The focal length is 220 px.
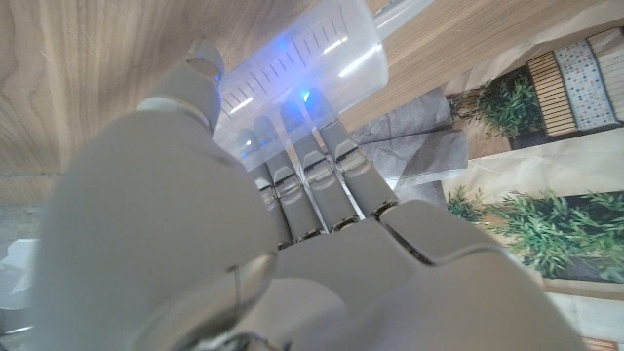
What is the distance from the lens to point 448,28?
0.928ft

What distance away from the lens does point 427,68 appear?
0.36m

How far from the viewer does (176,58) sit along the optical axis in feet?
0.77

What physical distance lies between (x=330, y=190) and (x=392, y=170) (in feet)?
1.46

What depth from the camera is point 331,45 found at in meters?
0.10

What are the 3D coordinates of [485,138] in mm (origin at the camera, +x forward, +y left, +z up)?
(370, -302, 65)

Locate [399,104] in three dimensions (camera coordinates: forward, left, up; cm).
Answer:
(47.6, -20.1, 15.2)

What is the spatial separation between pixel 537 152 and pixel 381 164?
259mm

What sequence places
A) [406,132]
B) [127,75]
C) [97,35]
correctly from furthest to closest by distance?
[406,132] > [127,75] > [97,35]

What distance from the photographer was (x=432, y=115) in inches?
17.49

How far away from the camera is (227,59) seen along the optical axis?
0.829 ft

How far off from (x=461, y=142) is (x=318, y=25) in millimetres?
402

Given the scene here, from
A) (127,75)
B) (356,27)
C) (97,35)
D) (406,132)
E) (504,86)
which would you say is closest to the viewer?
(356,27)

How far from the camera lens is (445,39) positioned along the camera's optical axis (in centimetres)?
30.2

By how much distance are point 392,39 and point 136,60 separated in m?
0.30

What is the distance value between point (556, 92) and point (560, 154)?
84 millimetres

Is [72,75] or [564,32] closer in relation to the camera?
[72,75]

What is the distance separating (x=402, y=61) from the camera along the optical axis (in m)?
0.33

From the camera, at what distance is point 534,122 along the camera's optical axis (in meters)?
0.33

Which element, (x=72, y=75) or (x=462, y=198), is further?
(x=462, y=198)

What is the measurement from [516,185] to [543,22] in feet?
0.72

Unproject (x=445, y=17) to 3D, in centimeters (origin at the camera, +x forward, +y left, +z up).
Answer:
(26.3, -16.7, 18.1)
